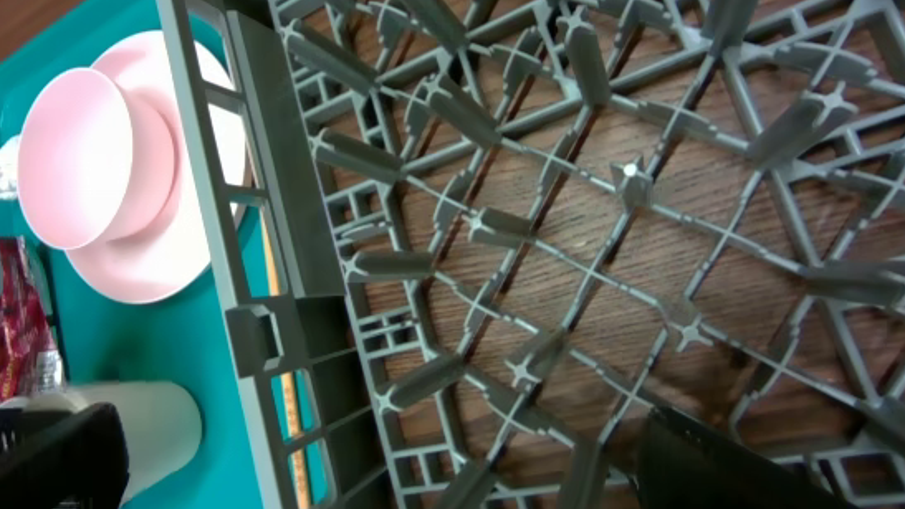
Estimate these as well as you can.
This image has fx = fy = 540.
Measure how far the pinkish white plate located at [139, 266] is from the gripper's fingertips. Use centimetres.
33.3 cm, roughly.
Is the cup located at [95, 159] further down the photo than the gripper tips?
No.
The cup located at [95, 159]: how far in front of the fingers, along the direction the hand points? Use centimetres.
28.9 cm forward.
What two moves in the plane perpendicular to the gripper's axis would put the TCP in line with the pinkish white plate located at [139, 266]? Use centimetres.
Go 17.2 cm left and 10.6 cm down.
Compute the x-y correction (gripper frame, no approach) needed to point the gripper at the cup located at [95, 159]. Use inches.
Go 7.9 in left and 1.4 in down.
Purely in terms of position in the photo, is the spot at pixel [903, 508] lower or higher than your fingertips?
In the photo, the spot at pixel [903, 508] appears lower than the fingertips.
